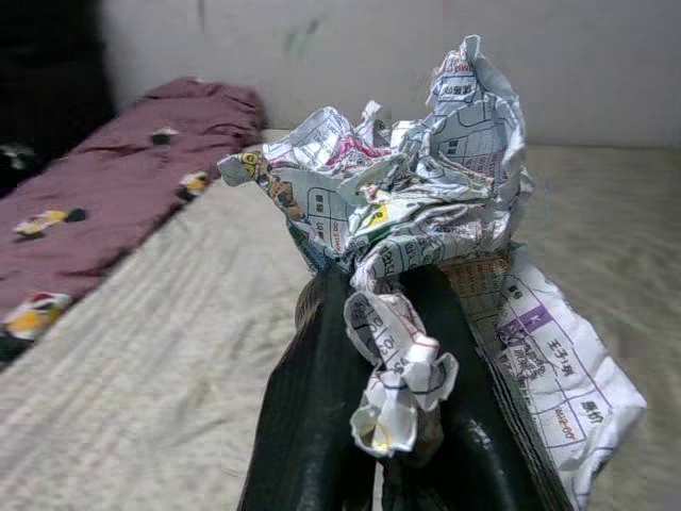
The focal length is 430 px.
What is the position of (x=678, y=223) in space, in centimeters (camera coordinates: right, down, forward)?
(69.4, -6.2, 88.0)

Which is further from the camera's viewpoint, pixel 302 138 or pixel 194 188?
pixel 194 188

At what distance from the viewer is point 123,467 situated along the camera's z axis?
487 mm

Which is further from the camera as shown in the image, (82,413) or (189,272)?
(189,272)

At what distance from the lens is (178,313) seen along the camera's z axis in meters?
0.696

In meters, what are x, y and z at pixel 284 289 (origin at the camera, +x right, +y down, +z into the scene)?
(-0.092, 0.061, 0.737)

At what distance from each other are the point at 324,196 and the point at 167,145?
1.213 m

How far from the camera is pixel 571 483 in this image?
0.077 meters

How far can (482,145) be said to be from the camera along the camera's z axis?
0.108 m

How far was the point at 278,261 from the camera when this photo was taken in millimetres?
805

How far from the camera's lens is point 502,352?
0.098m

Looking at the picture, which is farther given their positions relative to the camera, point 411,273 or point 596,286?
point 596,286

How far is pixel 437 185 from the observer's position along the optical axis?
3.86 inches

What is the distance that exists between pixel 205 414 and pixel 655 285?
0.735 meters

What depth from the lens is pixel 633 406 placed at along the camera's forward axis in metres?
0.095

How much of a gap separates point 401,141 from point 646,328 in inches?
27.75

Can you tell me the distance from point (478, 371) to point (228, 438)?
513 mm

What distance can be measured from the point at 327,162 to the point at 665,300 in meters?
0.791

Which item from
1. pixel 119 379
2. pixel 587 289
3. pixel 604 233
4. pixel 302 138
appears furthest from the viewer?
pixel 604 233

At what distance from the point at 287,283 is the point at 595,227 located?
0.632 meters

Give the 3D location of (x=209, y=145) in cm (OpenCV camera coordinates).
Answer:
(-35.7, -29.8, 119.5)

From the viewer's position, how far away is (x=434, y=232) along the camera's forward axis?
0.086 meters

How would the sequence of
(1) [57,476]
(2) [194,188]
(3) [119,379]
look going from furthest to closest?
(2) [194,188]
(3) [119,379]
(1) [57,476]
